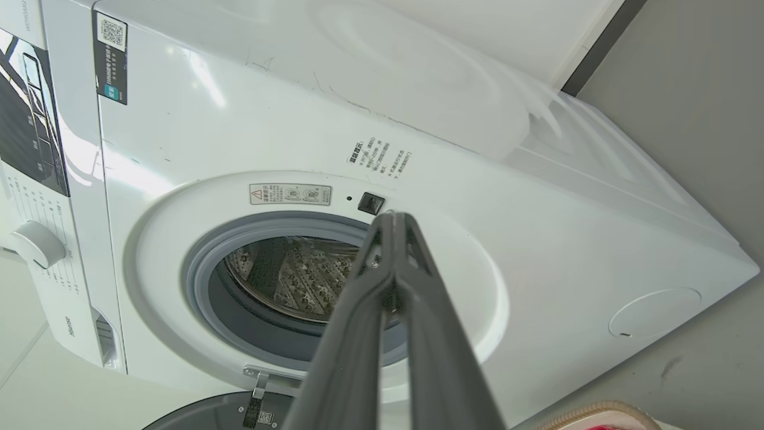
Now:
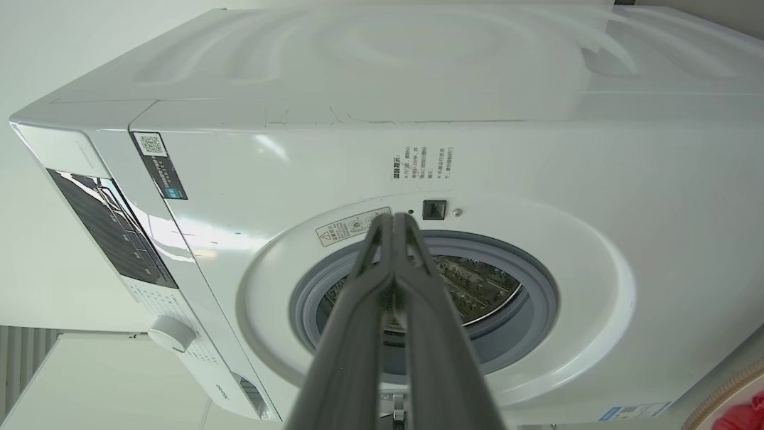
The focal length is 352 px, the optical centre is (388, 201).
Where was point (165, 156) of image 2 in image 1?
[122, 51]
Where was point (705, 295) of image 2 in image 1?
[555, 345]
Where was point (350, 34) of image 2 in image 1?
[342, 15]
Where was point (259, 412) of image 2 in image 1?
[105, 359]
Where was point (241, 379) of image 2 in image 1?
[99, 318]
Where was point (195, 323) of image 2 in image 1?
[71, 241]
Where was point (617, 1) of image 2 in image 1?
[564, 89]
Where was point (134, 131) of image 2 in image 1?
[99, 11]
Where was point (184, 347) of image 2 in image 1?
[48, 263]
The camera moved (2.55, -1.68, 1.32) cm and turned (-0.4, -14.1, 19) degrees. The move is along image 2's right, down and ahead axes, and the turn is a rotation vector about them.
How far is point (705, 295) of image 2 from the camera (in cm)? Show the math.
Same point in image 1: (555, 345)
Lens distortion: too large to triangulate
Depth ≈ 38.9 cm
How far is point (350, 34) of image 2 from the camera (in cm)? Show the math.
Same point in image 1: (342, 15)
Lens distortion: small
Corrected for the turn = (342, 15) rotated by (0.4, 14.1, -19) degrees = (370, 27)
Shift in x = 370 − 350 = 20 px
Pixels from centre = 370 − 388 = -18 px
Depth = (focal length × move right − pixels from centre × move ahead) / shift = (352 × 2.55 − (-18) × 1.32) / 20 = (897.6 − (-23.76)) / 20 = 921.36 / 20 = 46.1 cm
